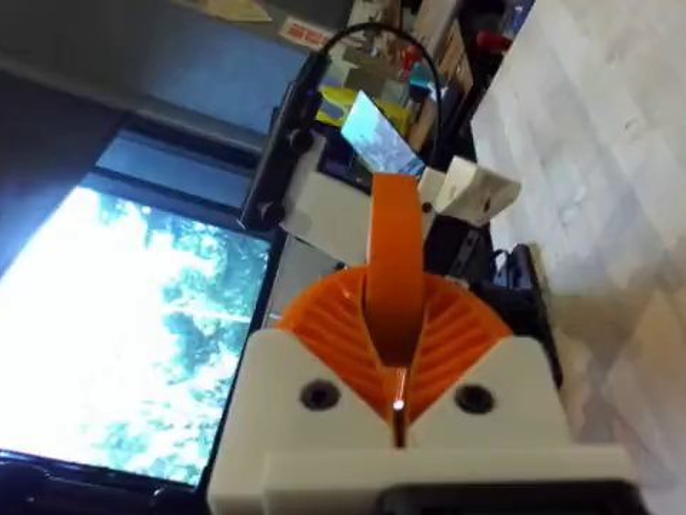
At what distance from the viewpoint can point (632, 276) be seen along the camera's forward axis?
0.412 metres

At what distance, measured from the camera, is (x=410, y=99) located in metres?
2.218

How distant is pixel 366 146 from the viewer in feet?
4.524

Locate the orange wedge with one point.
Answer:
(395, 272)

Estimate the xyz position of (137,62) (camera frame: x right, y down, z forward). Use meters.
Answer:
(-1.288, -1.234, 3.375)

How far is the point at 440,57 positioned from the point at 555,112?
141.2cm

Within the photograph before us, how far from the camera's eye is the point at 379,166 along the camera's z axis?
1.382m

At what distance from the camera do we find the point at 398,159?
4.152ft

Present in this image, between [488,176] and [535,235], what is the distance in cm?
31.2

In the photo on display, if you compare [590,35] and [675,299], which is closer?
[675,299]

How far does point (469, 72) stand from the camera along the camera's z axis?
149.4cm

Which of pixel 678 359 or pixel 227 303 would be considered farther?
pixel 227 303

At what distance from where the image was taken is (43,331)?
97.68 inches

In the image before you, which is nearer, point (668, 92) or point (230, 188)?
point (668, 92)

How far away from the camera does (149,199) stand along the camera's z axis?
3.365 m

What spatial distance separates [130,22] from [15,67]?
0.848 meters

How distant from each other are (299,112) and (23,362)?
7.953 feet

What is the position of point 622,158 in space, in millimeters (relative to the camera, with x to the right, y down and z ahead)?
(263, -94, 472)
